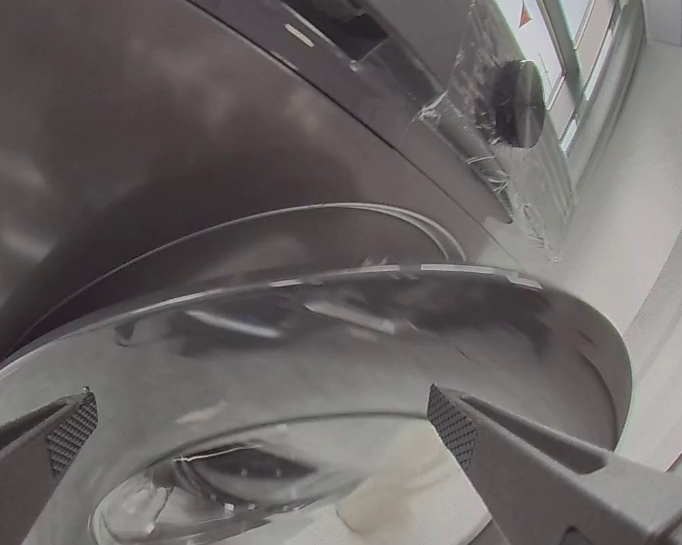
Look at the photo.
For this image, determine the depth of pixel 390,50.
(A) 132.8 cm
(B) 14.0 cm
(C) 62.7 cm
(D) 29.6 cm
B
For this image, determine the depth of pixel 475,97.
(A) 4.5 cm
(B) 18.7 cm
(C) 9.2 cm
B
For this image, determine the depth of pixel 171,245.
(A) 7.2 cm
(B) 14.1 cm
B
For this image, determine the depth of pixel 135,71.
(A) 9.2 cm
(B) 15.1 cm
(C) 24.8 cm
A
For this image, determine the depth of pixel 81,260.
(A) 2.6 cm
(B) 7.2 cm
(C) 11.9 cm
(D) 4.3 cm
C
